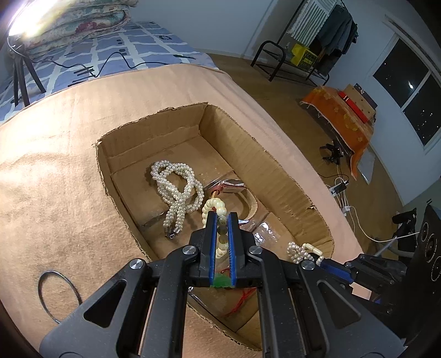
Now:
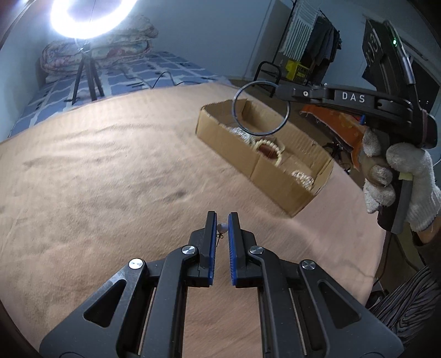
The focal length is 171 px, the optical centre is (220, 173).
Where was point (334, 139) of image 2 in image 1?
[335, 139]
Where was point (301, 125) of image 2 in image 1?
[299, 118]
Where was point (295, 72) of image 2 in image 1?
[301, 57]
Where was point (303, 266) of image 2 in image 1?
on the gripper
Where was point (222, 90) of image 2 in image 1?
[192, 76]
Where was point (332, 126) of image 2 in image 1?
[334, 125]
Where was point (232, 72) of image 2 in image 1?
[230, 48]
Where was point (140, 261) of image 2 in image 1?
on the gripper
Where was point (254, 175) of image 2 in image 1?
hidden
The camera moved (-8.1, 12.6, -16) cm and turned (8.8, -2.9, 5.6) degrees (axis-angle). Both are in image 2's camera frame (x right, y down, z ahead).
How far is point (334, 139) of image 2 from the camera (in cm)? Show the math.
Same point in image 1: (335, 139)
Lens distortion: too large to triangulate
Depth: about 116.5 cm
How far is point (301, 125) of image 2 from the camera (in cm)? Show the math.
Same point in image 1: (299, 118)
Lens distortion: too large to triangulate
Depth: about 143.1 cm
